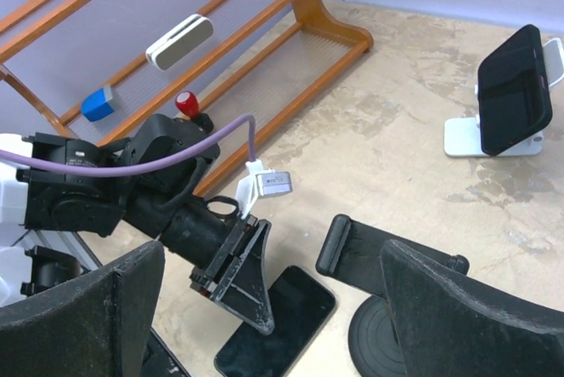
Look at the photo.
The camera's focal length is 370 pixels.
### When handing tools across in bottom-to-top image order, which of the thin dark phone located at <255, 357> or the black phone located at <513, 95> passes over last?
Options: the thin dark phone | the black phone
the black phone

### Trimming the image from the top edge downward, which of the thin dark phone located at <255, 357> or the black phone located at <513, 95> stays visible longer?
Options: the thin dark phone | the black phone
the thin dark phone

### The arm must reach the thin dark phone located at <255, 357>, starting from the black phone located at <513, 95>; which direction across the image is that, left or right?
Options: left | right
left

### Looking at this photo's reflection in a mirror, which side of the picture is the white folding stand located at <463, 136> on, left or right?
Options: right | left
left

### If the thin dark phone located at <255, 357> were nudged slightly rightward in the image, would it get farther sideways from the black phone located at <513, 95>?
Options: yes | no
no

